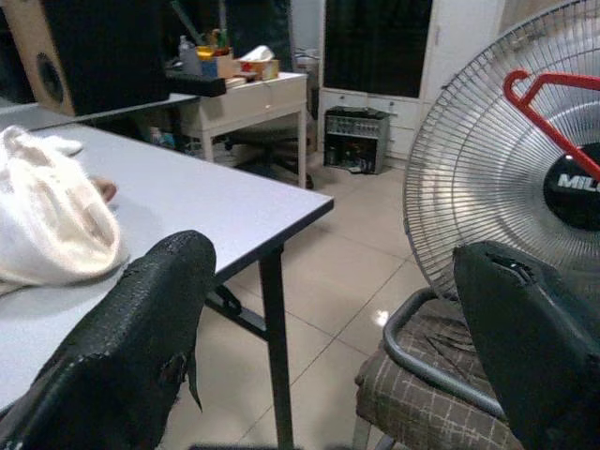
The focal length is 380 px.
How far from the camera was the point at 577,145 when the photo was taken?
0.410 m

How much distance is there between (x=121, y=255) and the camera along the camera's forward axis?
34.8 centimetres

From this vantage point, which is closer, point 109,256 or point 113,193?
point 109,256

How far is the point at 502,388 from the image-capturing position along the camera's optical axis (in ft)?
0.253

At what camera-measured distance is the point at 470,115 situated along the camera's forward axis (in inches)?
19.04

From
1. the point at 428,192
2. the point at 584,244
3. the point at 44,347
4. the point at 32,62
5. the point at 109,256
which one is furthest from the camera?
the point at 32,62

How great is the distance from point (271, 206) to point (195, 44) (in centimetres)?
91.0

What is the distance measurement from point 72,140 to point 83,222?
0.491 m

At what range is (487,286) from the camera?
0.081 meters

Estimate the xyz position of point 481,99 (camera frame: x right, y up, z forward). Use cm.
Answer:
(22.6, 15.7, 47.3)

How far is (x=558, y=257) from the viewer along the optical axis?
1.455 ft

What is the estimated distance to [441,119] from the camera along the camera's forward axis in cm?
51.0

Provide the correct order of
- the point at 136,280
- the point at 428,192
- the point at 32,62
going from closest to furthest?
the point at 136,280 → the point at 428,192 → the point at 32,62

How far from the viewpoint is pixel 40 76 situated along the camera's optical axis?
91.4cm

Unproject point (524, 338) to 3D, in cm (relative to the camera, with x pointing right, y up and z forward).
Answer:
(4.1, -2.1, 6.9)

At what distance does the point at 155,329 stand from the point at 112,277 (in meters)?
0.313

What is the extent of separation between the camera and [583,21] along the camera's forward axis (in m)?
0.398

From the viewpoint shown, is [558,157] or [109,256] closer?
[109,256]

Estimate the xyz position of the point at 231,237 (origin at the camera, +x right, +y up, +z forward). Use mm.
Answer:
(-75, -13, 407)

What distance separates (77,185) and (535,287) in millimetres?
404

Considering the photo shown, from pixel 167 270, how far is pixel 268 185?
463 millimetres

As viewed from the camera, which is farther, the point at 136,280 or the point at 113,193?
the point at 113,193

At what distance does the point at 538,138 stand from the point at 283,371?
0.494 metres
